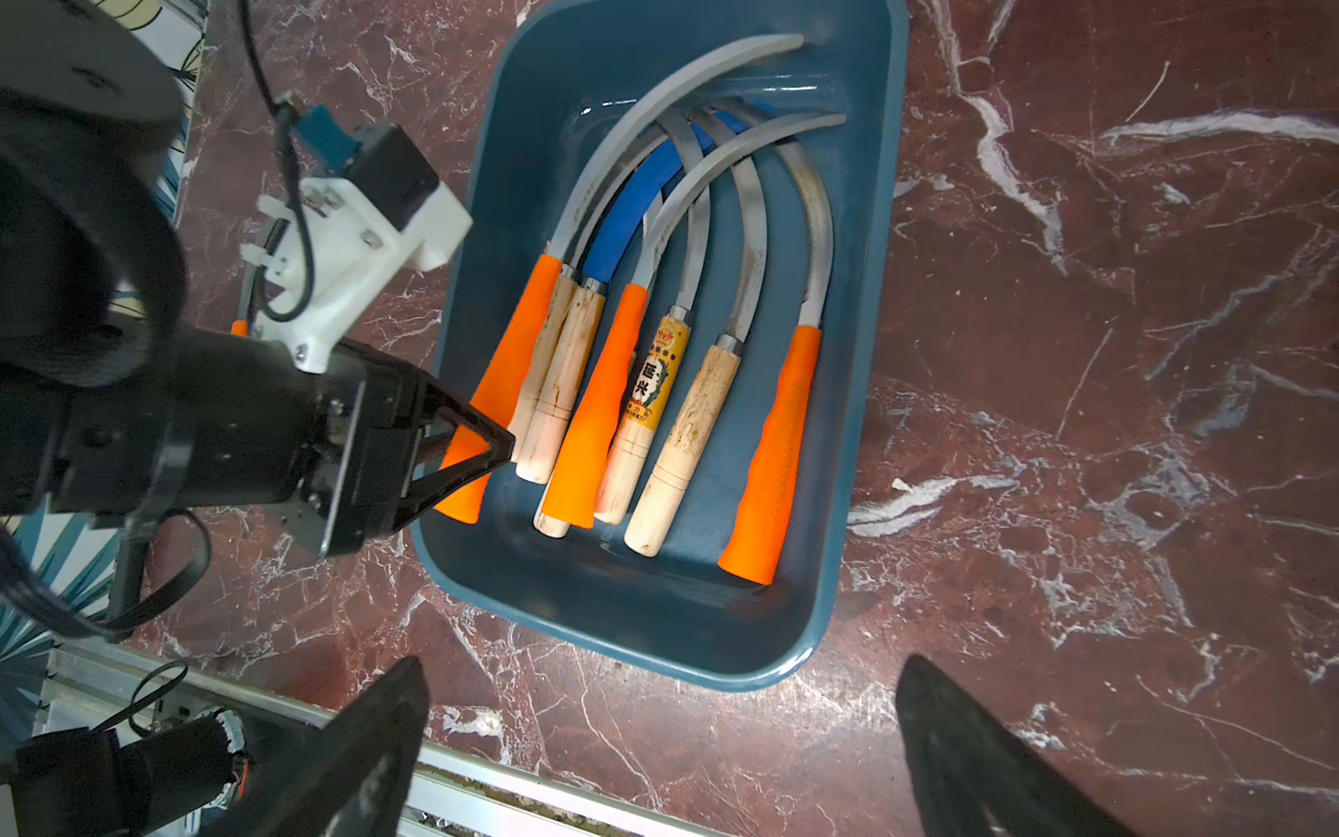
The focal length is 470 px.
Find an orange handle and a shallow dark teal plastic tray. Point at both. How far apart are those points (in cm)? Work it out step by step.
Orange handle: at (750, 556), depth ≈ 27.2 cm
Shallow dark teal plastic tray: at (662, 612), depth ≈ 28.0 cm
Difference across the image ≈ 6.1 cm
Depth difference = 28.0 - 27.2 = 0.8 cm
Distance = √(difference across the image² + depth difference²) = √(6.1² + 0.8²) = 6.2 cm
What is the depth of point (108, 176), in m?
0.09
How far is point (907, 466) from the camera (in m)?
0.27
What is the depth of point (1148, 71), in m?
0.26
